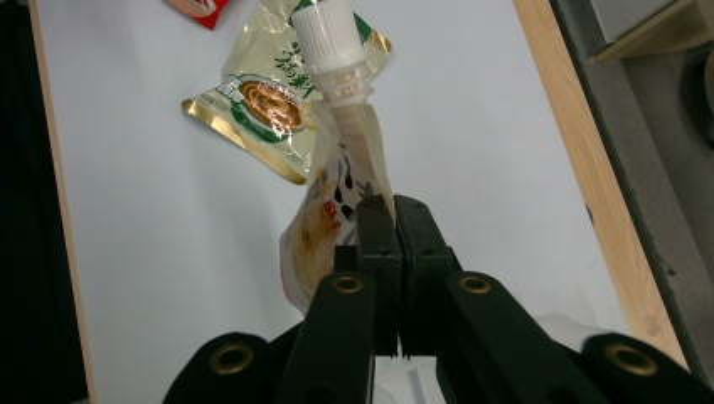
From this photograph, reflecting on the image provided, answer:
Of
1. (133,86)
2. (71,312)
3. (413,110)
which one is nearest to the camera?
(71,312)

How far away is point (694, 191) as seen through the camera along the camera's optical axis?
4.471 feet

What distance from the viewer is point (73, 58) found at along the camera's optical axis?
11.84 inches

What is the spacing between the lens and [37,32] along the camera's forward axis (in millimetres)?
298

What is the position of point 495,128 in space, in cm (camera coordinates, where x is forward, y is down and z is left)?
(40.6, -8.1, -15.5)

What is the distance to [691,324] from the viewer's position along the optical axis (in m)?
1.22

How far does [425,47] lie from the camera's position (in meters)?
0.40

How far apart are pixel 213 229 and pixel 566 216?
0.37 meters

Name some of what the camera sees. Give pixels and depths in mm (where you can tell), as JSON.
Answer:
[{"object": "cream-and-green packet", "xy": [260, 101], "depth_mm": 319}, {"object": "spouted pouch", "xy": [337, 209]}]

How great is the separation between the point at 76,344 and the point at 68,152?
157mm

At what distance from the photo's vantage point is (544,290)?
0.38 m

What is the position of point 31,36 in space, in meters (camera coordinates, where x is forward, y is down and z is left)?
(0.305, -0.139, 0.272)

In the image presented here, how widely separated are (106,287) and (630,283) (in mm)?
543

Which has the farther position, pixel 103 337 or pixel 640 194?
pixel 640 194

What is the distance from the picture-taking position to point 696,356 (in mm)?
1200

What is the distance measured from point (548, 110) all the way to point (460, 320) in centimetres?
44.5

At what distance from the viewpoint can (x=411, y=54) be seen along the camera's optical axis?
0.40 meters

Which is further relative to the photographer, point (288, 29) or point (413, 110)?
point (413, 110)
